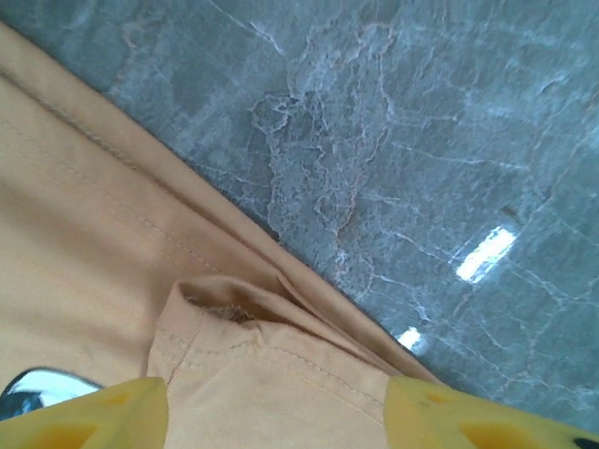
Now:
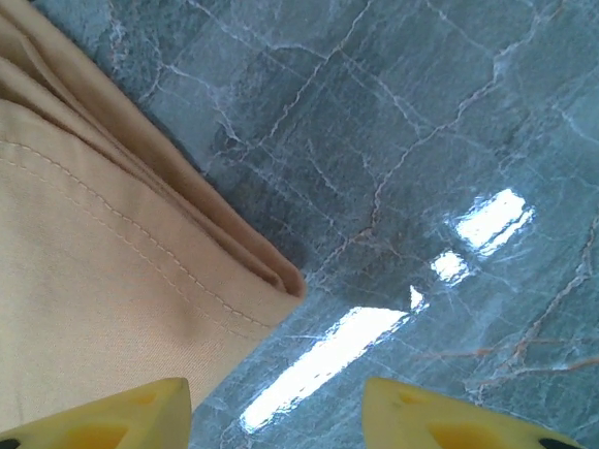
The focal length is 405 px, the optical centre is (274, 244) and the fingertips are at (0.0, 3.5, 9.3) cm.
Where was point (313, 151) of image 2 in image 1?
[484, 322]
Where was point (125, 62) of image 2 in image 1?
[345, 276]
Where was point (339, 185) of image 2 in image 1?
[503, 342]
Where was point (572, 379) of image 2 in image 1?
out of view
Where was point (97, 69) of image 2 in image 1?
[324, 282]
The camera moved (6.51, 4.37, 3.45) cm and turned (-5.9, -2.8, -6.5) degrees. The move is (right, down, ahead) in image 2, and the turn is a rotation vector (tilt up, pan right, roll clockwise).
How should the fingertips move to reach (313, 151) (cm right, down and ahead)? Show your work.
In image 1: (484, 322)
Lens distortion: small
With the camera's turn undone = (484, 322) rotated by (5.9, 2.8, 6.5) degrees = (498, 305)
Disparity in x = 498 − 313 = 185 px
Pixels from centre = 498 − 274 = 224 px
Depth = (focal length × move right − pixels from centre × move ahead) ÷ disparity = (405 × 6.51 − 224 × 3.45) ÷ 185 = (2636.55 − 772.8) ÷ 185 = 1863.75 ÷ 185 = 10.1 cm
Right of the camera = (x − centre x) × depth ÷ focal length = (313 − 274) × 10.1 ÷ 405 = 1.0 cm
Down from the camera = (y − centre y) × depth ÷ focal length = (151 − 244) × 10.1 ÷ 405 = -2.3 cm
From the fingertips = (right, down, depth) − fingertips = (1.0, -2.3, 10.1) − (0.0, 3.5, 9.3) = (1.0, -5.8, 0.8) cm
Would the fingertips close on that exact spot? no
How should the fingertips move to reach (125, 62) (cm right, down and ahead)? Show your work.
In image 1: (345, 276)
Lens distortion: small
With the camera's turn undone = (345, 276) rotated by (5.9, 2.8, 6.5) degrees = (364, 243)
Disparity in x = 364 − 125 = 239 px
Pixels from centre = 364 − 274 = 90 px
Depth = (focal length × move right − pixels from centre × move ahead) ÷ disparity = (405 × 6.51 − 90 × 3.45) ÷ 239 = (2636.55 − 310.5) ÷ 239 = 2326.05 ÷ 239 = 9.7 cm
Right of the camera = (x − centre x) × depth ÷ focal length = (125 − 274) × 9.7 ÷ 405 = -3.6 cm
Down from the camera = (y − centre y) × depth ÷ focal length = (62 − 244) × 9.7 ÷ 405 = -4.4 cm
From the fingertips = (right, down, depth) − fingertips = (-3.6, -4.4, 9.7) − (0.0, 3.5, 9.3) = (-3.6, -7.9, 0.4) cm
Would the fingertips close on that exact spot? no
